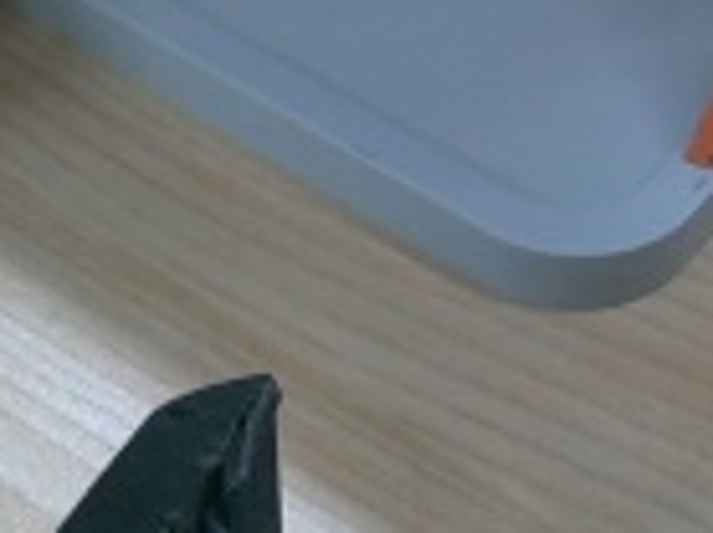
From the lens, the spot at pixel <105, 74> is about 20.0 centimeters away.
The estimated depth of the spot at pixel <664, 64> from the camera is 18.0 centimeters.
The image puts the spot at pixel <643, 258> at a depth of 15.5 centimeters.
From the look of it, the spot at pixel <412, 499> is 14.3 centimeters from the camera.
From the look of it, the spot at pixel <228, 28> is 19.2 centimeters from the camera.
